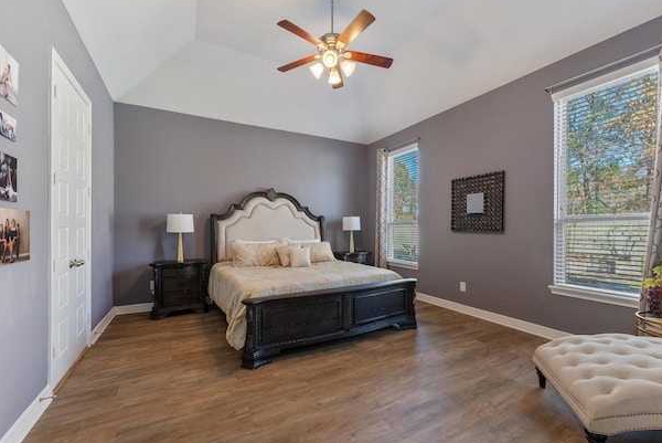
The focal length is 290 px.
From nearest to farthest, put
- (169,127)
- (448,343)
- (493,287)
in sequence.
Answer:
(448,343), (493,287), (169,127)

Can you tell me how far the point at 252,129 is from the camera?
4966mm

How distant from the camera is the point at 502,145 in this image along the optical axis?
3659 millimetres

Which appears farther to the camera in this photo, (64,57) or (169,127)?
(169,127)

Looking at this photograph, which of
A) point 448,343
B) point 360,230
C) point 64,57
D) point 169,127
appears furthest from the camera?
point 360,230

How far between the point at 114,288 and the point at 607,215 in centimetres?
582

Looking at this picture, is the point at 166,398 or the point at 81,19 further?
the point at 81,19

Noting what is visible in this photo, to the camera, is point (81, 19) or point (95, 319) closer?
point (81, 19)

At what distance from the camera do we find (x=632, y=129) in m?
2.64

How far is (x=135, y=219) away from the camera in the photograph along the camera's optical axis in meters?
4.16

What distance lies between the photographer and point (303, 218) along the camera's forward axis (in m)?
5.25

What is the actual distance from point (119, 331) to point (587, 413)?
4.19 metres

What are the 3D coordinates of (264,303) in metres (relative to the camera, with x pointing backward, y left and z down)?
(-2.63, 0.60, 0.74)

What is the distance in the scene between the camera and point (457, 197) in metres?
4.23

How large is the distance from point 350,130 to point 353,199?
1353 mm

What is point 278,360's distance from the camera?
2655 mm

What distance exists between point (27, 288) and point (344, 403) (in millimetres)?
2102

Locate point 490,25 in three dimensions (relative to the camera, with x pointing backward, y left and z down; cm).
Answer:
(-323, -176, -215)

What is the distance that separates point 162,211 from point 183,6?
262cm

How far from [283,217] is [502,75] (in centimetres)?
369

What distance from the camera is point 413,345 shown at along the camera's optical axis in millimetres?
2985

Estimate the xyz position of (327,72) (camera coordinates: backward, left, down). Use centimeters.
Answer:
(-471, 6, -239)

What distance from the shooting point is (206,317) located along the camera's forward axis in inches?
154
